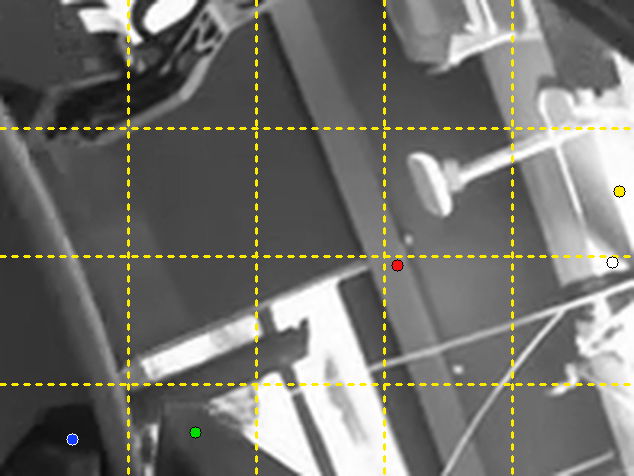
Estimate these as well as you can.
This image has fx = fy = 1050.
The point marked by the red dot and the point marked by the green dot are 3.92 meters apart.
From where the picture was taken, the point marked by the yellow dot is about 4.27 meters away.
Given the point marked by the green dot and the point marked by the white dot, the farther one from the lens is the point marked by the white dot.
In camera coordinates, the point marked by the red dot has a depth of 4.00 meters.
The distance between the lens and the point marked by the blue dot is 0.09 meters.
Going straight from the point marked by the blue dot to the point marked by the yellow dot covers 4.33 meters.
